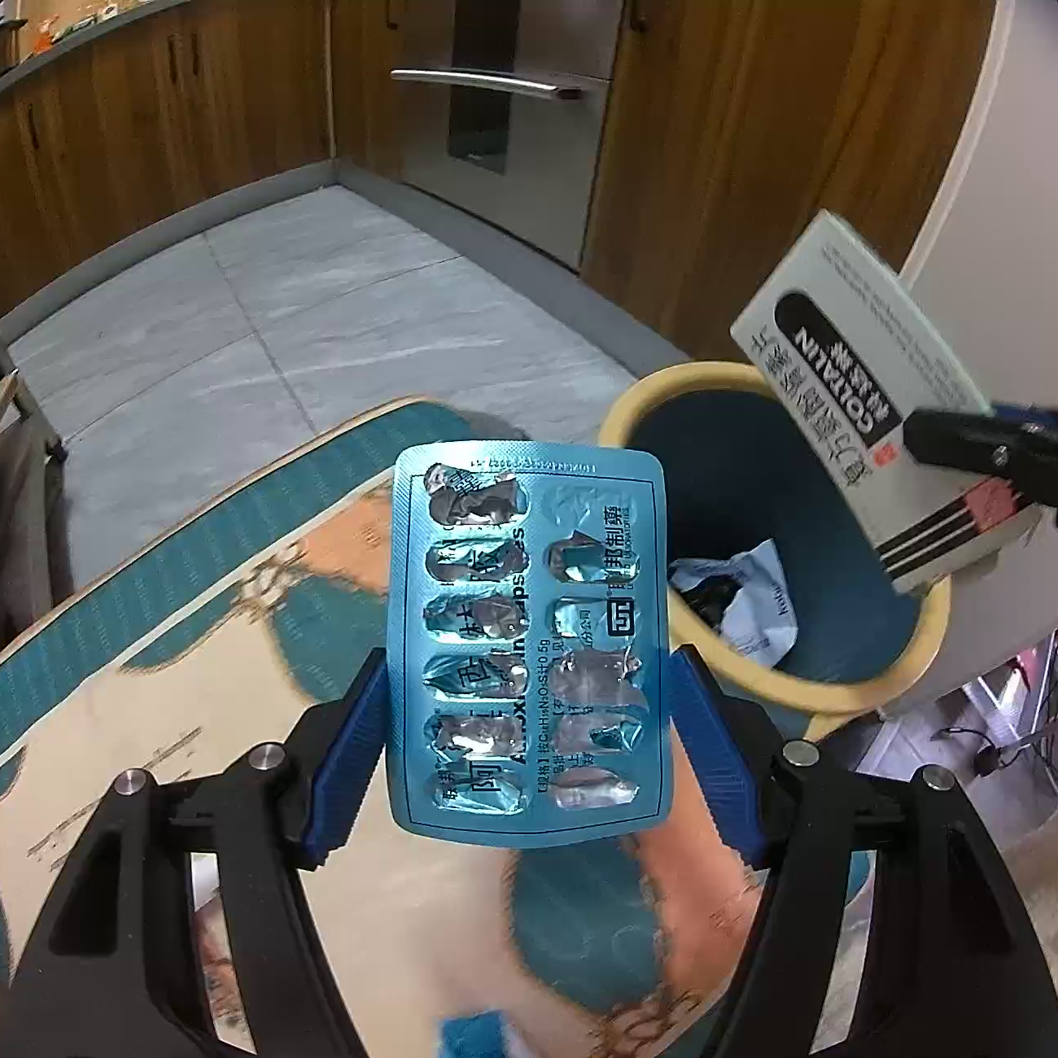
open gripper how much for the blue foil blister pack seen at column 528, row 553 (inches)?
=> 2.6 inches
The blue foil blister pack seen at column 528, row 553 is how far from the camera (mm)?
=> 113 millimetres
